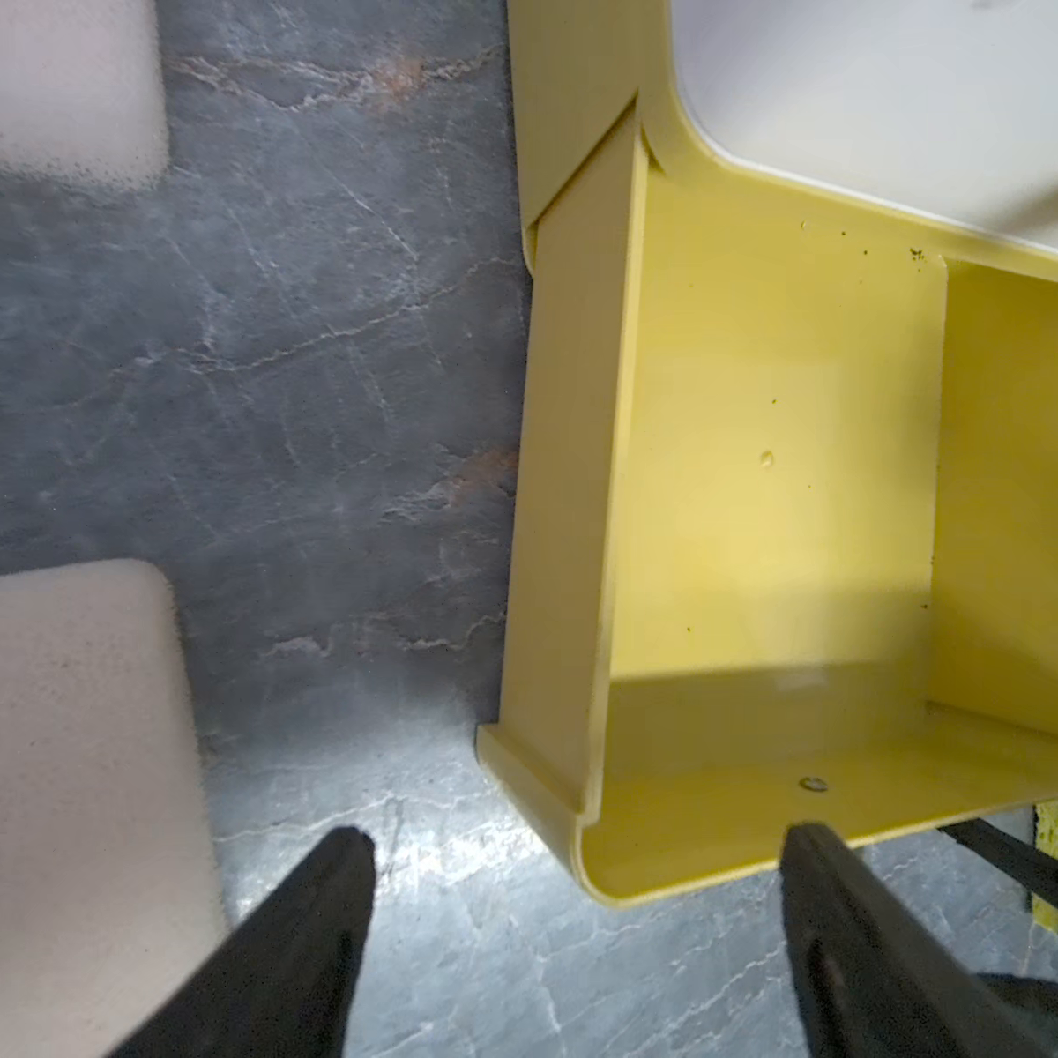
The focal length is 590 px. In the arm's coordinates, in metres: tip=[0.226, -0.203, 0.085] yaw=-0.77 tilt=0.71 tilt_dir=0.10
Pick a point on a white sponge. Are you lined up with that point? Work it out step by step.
White sponge: at (17, 85)
Spot straight below the gripper: (434, 738)
Gap right in the image ≈ -0.087 m
Gap up in the image ≈ 0.134 m
Image right, in the arm's axes = (cos(yaw), sin(yaw)) = (cos(-0.77), sin(-0.77)) = (0.718, -0.696)
Image up, in the arm's axes = (-sin(yaw), cos(yaw)) = (0.696, 0.718)
Move = gap right · image right + gap up · image up = -0.087 · (0.718, -0.696) + 0.134 · (0.696, 0.718) = (0.031, 0.157) m
New position = tip + move = (0.226, -0.203) + (0.031, 0.157) = (0.257, -0.046) m
Length of the move = √(0.031² + 0.157²) = 0.160 m
Lined up (within 0.02 m)? 0.160 ≥ 0.02, so no
